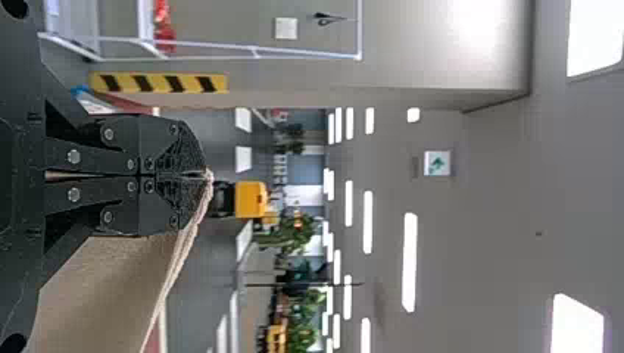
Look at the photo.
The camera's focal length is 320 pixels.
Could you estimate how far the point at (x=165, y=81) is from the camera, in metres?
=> about 1.898 metres
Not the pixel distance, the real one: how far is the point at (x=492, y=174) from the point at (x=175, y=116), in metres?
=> about 3.019 metres
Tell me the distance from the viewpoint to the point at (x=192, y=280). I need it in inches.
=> about 149.2 inches
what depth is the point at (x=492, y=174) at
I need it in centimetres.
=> about 238.7 centimetres
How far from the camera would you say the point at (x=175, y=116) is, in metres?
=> about 3.352 metres
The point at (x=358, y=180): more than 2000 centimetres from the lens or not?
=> no
